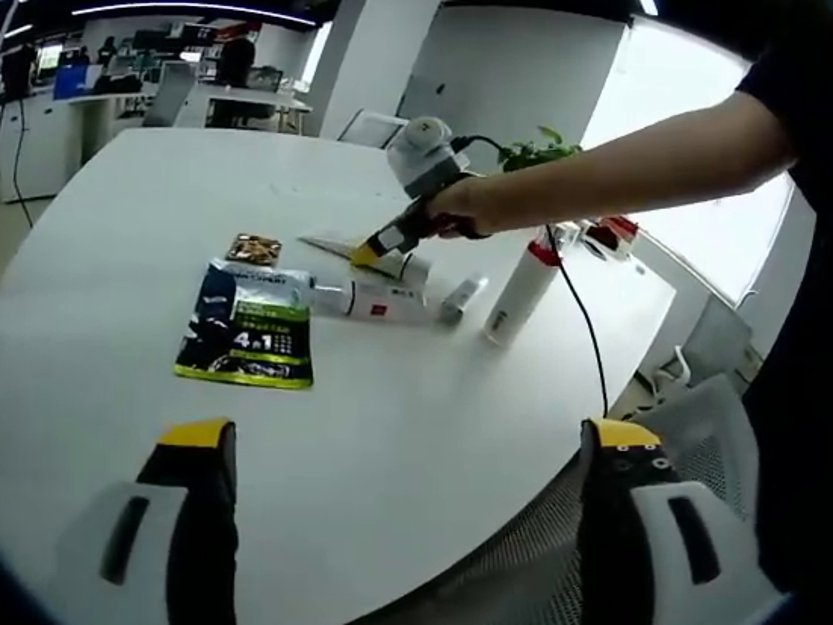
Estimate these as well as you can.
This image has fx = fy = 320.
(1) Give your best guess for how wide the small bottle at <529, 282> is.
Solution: around 4 centimeters
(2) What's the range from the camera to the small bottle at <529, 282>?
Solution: around 33 centimeters
